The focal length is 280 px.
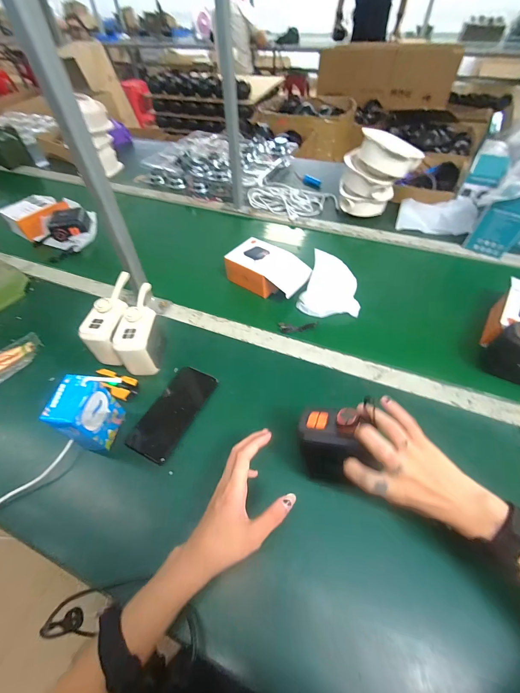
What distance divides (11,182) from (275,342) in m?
1.383

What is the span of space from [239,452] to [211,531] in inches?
3.18

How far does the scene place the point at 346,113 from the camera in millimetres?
1654

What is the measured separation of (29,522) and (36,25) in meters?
0.587

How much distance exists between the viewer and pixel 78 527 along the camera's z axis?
377 mm

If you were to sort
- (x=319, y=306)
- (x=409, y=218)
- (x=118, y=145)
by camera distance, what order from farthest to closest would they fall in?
(x=118, y=145)
(x=409, y=218)
(x=319, y=306)

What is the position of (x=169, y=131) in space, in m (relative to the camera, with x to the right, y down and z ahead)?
(-0.719, -1.711, 2.246)

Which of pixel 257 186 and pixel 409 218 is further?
pixel 257 186

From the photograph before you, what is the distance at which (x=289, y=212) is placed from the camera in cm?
83.3

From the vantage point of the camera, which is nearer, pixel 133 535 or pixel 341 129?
pixel 133 535

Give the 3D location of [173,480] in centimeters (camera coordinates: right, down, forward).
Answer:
(-12.2, 18.8, 39.9)

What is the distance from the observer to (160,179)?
1.004 m

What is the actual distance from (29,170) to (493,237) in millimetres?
1617

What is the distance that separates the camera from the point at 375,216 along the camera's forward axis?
0.817m

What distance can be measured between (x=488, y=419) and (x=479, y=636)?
0.267 meters

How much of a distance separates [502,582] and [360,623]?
0.175 metres

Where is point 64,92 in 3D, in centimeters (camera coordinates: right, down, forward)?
(-23.9, -31.0, 34.5)

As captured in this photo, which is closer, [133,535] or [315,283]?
[133,535]

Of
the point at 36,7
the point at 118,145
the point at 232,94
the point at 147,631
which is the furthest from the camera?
the point at 118,145

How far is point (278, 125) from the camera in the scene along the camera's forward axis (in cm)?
165.1

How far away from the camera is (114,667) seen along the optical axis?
0.250 m

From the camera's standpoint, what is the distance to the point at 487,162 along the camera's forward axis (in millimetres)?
734

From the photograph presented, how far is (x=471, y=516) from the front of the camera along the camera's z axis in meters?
0.265
